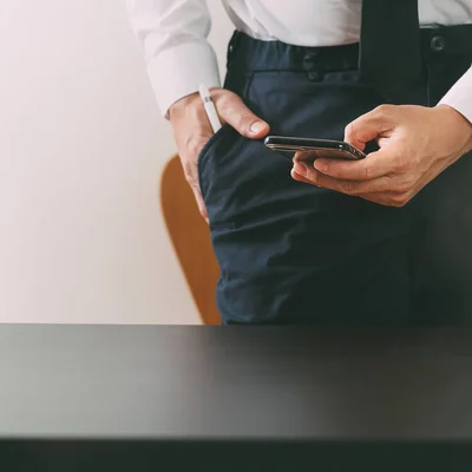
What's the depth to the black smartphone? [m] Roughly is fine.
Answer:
0.94
